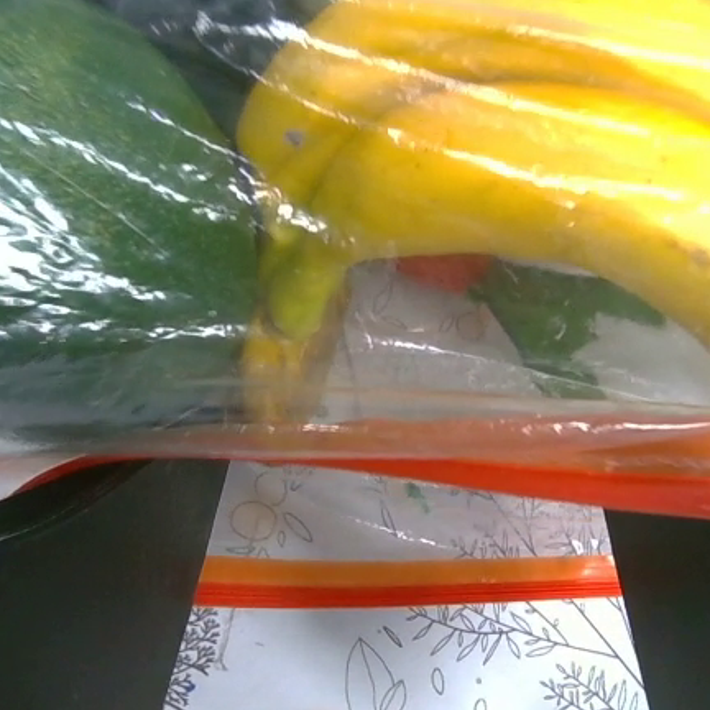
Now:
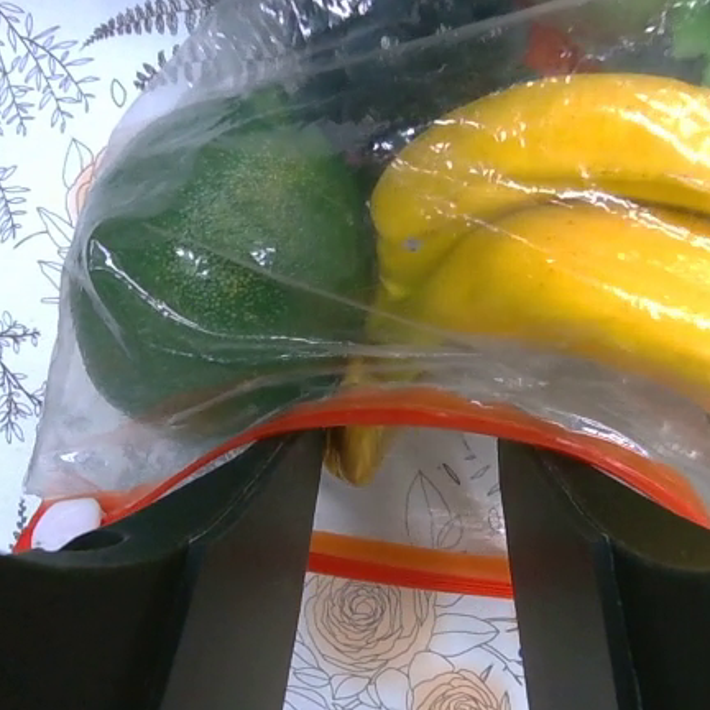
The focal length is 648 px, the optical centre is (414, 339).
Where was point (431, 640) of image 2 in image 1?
out of view
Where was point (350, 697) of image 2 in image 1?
out of view
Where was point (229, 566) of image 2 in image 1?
on the gripper
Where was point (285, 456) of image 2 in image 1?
on the gripper
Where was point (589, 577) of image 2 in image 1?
on the gripper
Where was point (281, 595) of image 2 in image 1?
on the gripper
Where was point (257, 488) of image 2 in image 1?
on the gripper
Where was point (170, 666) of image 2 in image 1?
on the gripper
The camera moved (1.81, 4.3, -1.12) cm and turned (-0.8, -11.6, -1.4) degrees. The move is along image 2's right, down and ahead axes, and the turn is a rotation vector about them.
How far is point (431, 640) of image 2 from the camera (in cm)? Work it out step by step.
Same point in image 1: out of view, so can't triangulate
Depth by eye ≈ 19.3 cm
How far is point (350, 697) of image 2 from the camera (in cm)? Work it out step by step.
Same point in image 1: out of view, so can't triangulate
Depth by eye ≈ 19.3 cm
